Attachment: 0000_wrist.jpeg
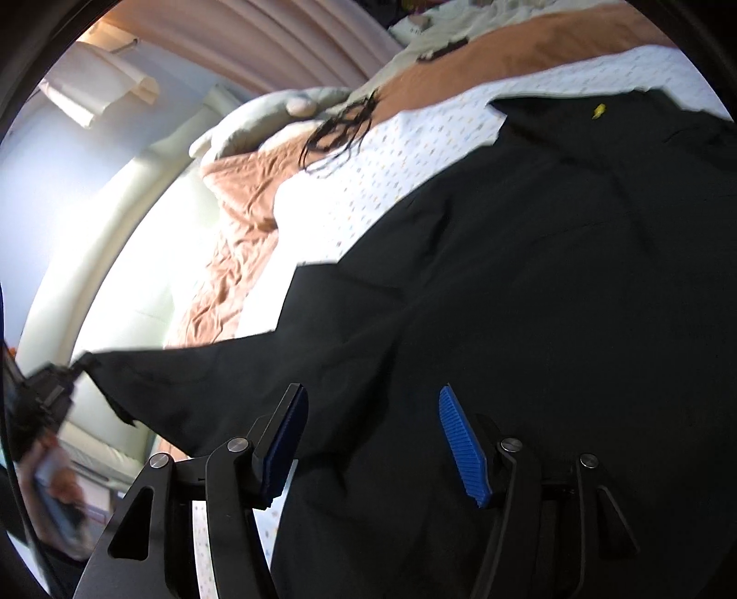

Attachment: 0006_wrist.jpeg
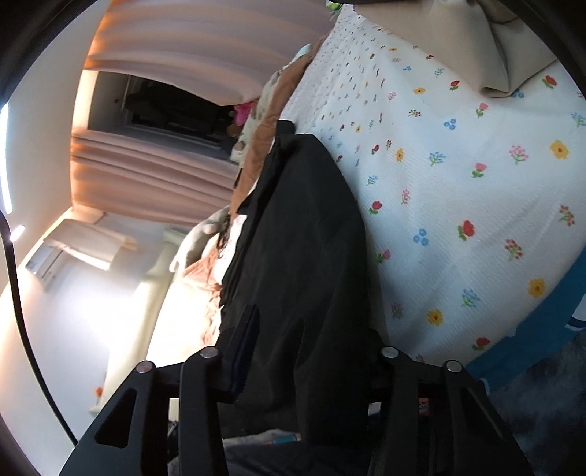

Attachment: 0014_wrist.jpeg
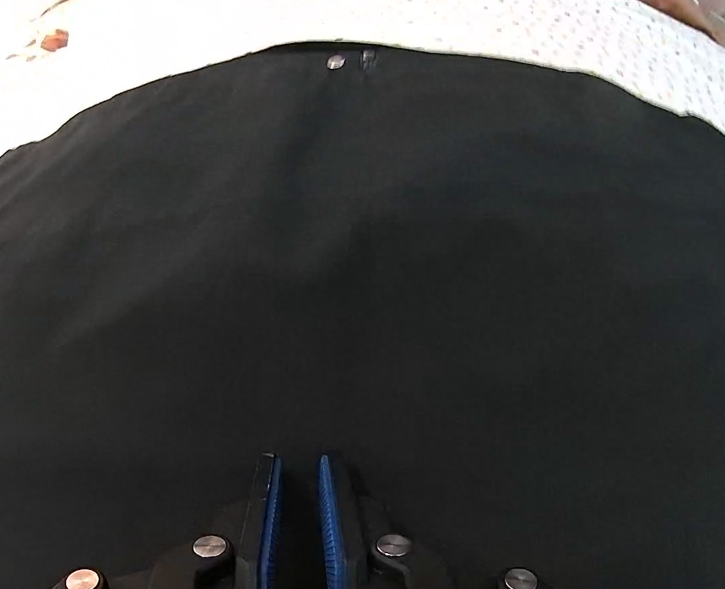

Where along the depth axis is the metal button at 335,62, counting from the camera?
About 0.236 metres.
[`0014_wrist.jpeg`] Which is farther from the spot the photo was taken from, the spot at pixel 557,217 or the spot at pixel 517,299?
The spot at pixel 557,217.
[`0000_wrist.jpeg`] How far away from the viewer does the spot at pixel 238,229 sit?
About 0.683 metres.
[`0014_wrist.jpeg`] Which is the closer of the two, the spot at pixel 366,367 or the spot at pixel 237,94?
The spot at pixel 366,367.
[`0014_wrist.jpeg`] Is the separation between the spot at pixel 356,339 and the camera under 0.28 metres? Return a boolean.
True
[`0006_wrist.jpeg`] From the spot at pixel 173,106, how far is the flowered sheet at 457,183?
About 2.332 metres.
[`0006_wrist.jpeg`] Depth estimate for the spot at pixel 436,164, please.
About 0.070 metres.
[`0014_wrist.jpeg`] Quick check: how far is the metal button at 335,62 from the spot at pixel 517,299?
About 0.190 metres.
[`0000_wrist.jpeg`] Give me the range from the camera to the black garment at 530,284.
About 0.156 metres.
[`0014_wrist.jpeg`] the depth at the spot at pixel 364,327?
About 0.131 metres.
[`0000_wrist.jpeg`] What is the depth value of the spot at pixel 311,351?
About 0.241 metres.
